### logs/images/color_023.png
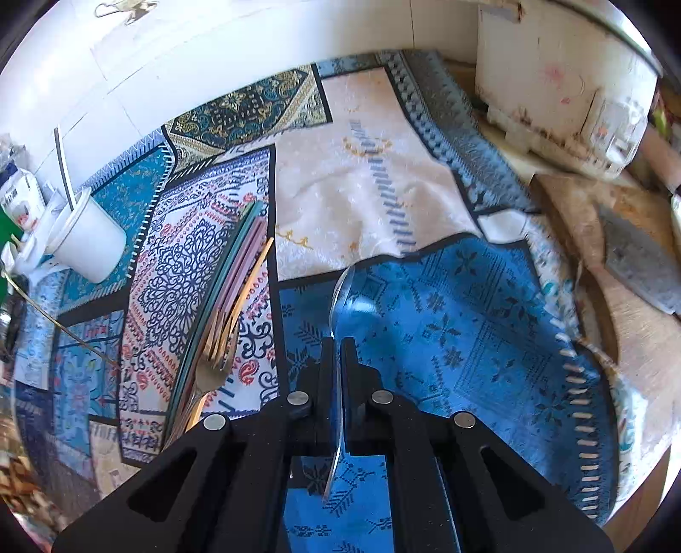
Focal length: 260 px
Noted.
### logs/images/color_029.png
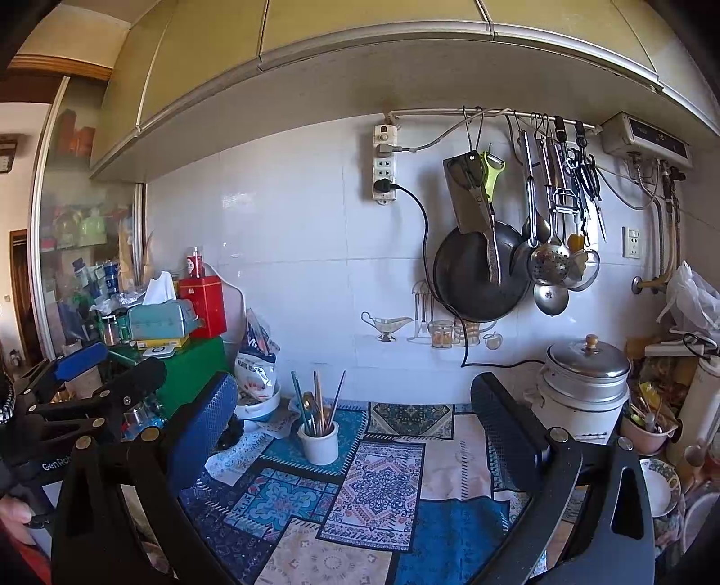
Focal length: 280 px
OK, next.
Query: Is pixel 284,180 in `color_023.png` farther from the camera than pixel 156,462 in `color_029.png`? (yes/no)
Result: Yes.
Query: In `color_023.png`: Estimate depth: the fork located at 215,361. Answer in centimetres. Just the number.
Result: 16.3
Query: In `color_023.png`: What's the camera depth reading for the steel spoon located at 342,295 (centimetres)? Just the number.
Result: 17.2
